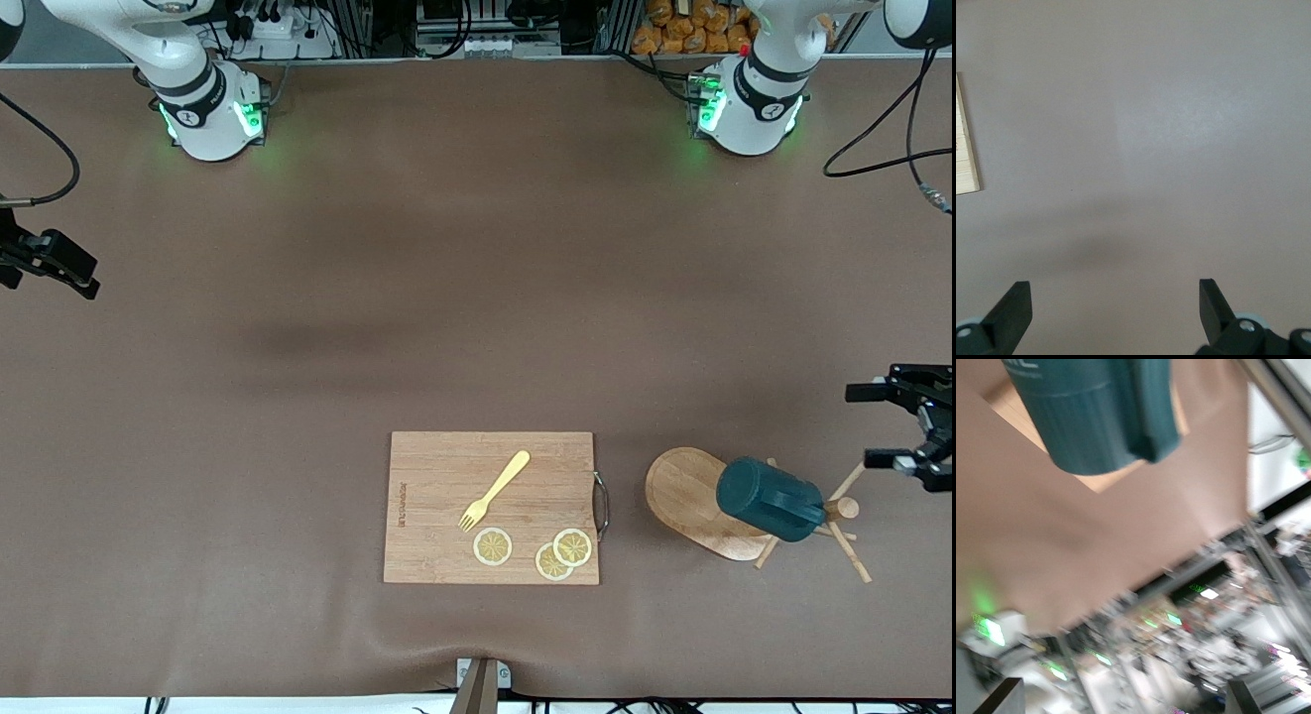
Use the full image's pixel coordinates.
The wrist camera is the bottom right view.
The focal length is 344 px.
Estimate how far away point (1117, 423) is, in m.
0.186
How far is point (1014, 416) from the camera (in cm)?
47.4
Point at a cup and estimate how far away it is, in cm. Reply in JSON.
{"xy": [1093, 407], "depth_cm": 17.6}
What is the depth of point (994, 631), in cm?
115.1
